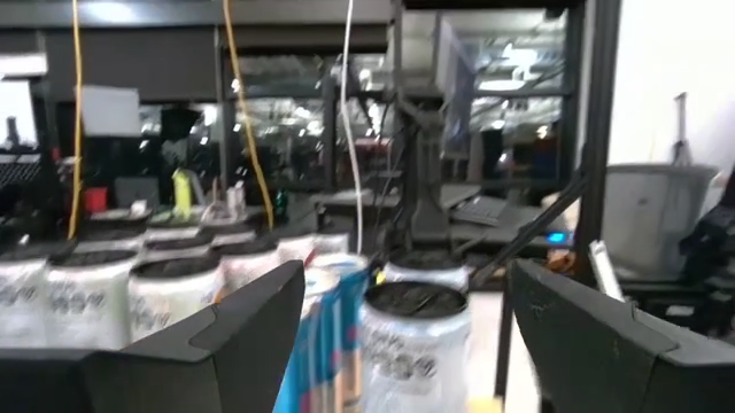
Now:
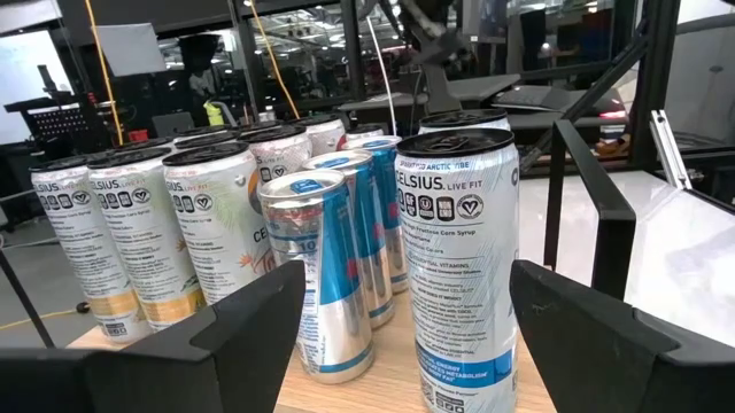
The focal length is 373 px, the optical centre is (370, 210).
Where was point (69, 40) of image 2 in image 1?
[47, 95]
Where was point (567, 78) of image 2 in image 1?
[521, 190]
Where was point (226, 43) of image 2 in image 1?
[207, 116]
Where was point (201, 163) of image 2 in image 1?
[170, 278]
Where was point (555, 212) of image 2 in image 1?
[505, 344]
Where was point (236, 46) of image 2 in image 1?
[216, 121]
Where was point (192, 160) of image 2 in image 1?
[162, 273]
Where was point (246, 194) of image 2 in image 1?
hidden
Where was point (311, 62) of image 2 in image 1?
[286, 144]
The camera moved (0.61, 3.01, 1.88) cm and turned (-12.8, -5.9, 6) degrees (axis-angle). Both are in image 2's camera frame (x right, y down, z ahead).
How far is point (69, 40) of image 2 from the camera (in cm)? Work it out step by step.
Match in image 1: (47, 95)
Lens distortion: small
Corrected for the turn = (47, 95) rotated by (12.8, 5.9, -6) degrees = (71, 44)
Parallax in y = 44 - 40 = 4 px, too small to triangulate
Estimated depth ~ 315.3 cm
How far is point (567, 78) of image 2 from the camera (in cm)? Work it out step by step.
Match in image 1: (521, 190)
Lens distortion: small
Corrected for the turn = (521, 190) rotated by (12.8, 5.9, -6) degrees = (568, 81)
Parallax in y = 81 - 78 = 3 px, too small to triangulate
Estimated depth ~ 332.7 cm
